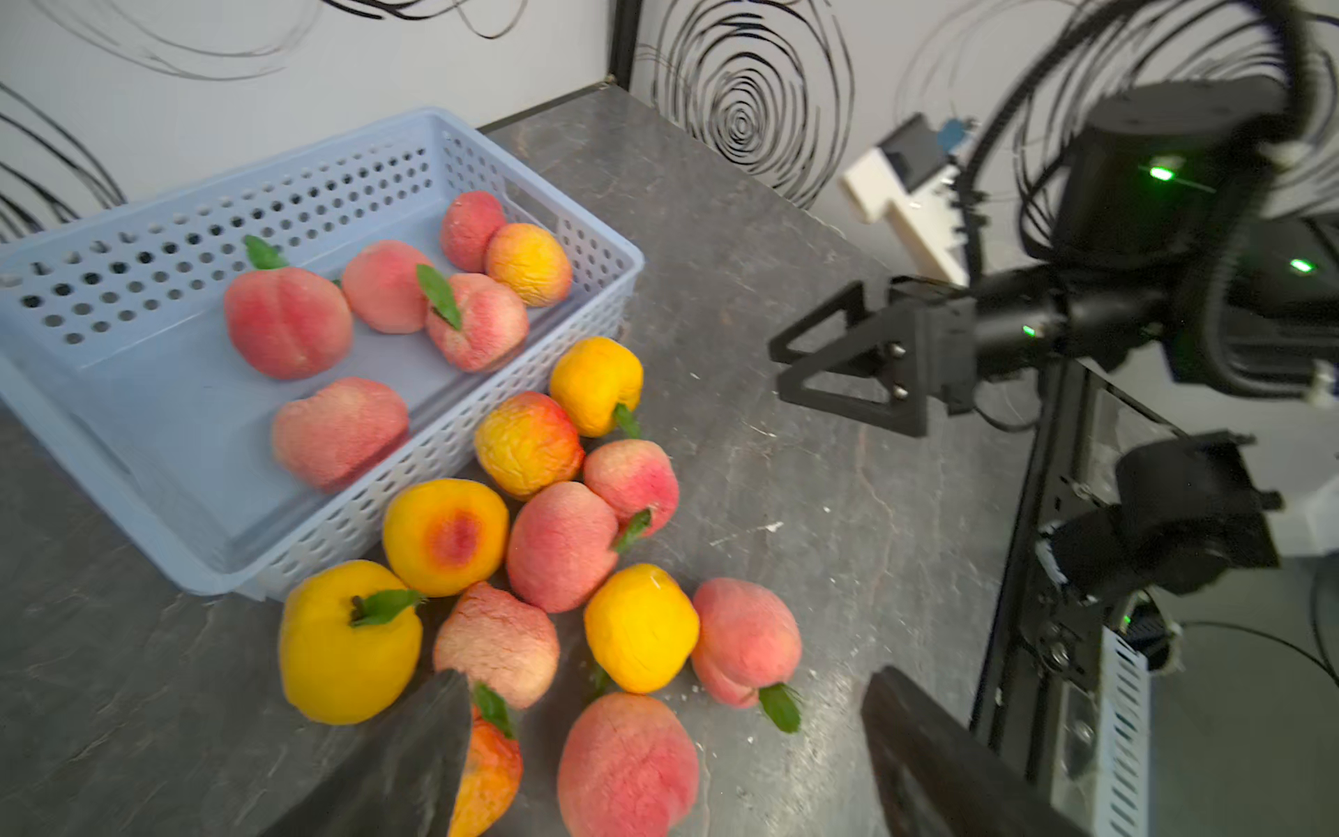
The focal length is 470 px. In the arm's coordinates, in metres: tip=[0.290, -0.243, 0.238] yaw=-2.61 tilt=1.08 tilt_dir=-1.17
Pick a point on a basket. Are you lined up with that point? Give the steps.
Basket: pixel (448, 448)
Going straight down, the gripper lands at: (585, 731)
Offset right in the picture: about -0.104 m
Offset up in the picture: about 0.151 m
Picture right, in the arm's axes = (cos(yaw), sin(yaw)) = (cos(-2.61), sin(-2.61)) = (-0.862, -0.507)
Picture up, in the arm's axes = (-sin(yaw), cos(yaw)) = (0.507, -0.862)
Move = offset right * picture right + offset up * picture up = -0.104 * (-0.862, -0.507) + 0.151 * (0.507, -0.862) = (0.166, -0.077) m
Target = tip + move = (0.290, -0.243) + (0.166, -0.077) = (0.456, -0.320) m
Distance to move = sqrt(0.166^2 + (-0.077)^2) = 0.183 m
Lined up (within 0.02 m)? 0.183 >= 0.02, so no
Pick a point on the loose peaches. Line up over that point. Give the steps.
Loose peaches: pixel (562, 547)
Going straight down, the gripper lands at: (585, 731)
Offset right in the picture: about -0.023 m
Offset up in the picture: about 0.083 m
Picture right, in the arm's axes = (cos(yaw), sin(yaw)) = (cos(-2.61), sin(-2.61)) = (-0.862, -0.507)
Picture up, in the arm's axes = (-sin(yaw), cos(yaw)) = (0.507, -0.862)
Move = offset right * picture right + offset up * picture up = -0.023 * (-0.862, -0.507) + 0.083 * (0.507, -0.862) = (0.062, -0.060) m
Target = tip + move = (0.290, -0.243) + (0.062, -0.060) = (0.352, -0.303) m
Distance to move = sqrt(0.062^2 + (-0.060)^2) = 0.086 m
Lined up before the move (within 0.02 m)? 0.086 >= 0.02, so no
